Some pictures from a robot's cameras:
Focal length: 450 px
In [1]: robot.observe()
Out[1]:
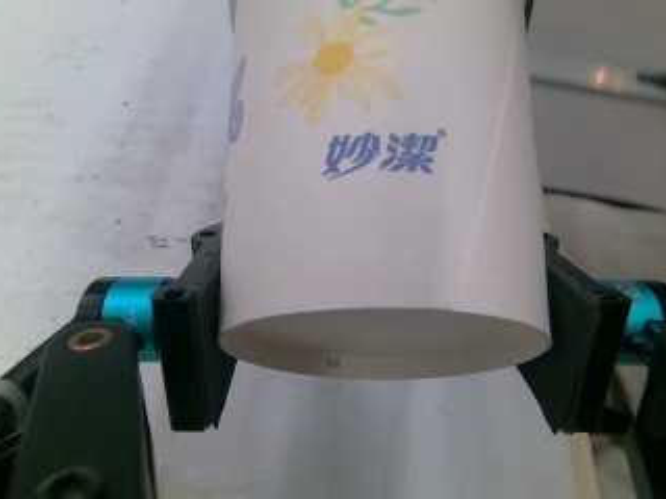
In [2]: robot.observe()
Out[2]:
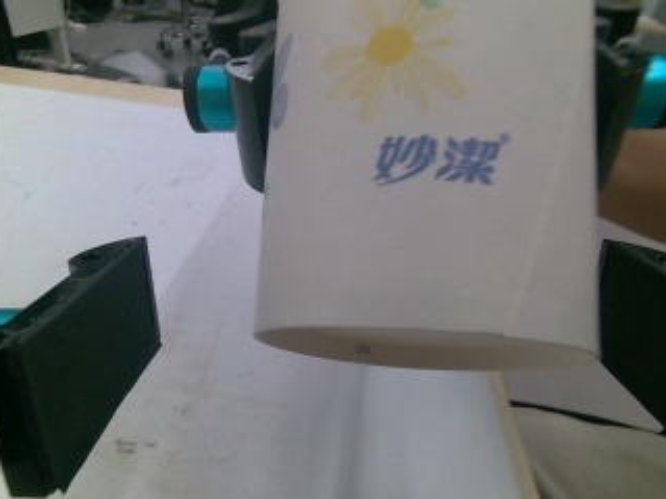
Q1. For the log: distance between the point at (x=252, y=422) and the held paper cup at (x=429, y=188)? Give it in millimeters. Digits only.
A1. 161

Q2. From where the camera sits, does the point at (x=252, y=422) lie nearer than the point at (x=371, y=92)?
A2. no

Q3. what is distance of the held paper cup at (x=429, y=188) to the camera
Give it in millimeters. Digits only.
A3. 72

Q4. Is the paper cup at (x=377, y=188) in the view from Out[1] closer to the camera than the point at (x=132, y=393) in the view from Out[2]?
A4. yes

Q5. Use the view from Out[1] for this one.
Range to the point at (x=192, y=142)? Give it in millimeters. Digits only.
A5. 214

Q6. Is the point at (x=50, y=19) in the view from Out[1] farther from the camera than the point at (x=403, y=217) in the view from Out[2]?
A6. yes

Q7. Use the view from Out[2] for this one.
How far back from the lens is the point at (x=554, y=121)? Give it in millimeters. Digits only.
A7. 74

